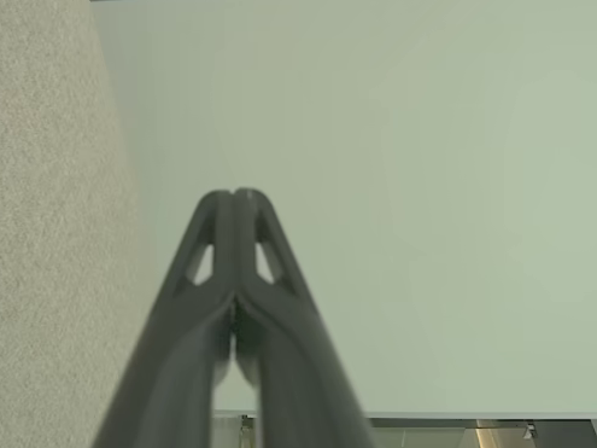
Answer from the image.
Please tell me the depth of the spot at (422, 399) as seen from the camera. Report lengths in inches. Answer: Its depth is about 50.4 inches.
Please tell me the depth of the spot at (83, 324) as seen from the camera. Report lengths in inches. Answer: Its depth is about 13.5 inches.
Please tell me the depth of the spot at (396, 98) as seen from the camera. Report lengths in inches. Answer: Its depth is about 31.6 inches.
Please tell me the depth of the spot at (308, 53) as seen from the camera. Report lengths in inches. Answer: Its depth is about 29.7 inches.
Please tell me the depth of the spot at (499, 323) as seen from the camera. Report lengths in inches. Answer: Its depth is about 44.0 inches.
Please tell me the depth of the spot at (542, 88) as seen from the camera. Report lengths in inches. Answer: Its depth is about 31.6 inches.
